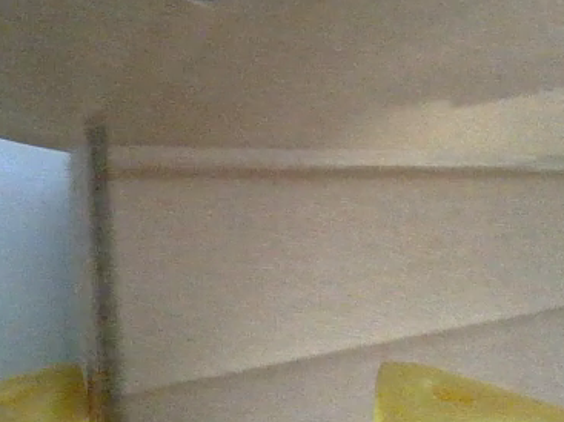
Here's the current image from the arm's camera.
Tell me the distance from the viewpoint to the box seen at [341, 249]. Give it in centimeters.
17
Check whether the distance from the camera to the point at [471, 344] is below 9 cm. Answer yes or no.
No
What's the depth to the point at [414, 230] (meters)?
0.19
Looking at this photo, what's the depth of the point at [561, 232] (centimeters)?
23
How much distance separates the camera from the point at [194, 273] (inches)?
6
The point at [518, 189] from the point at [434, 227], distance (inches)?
2
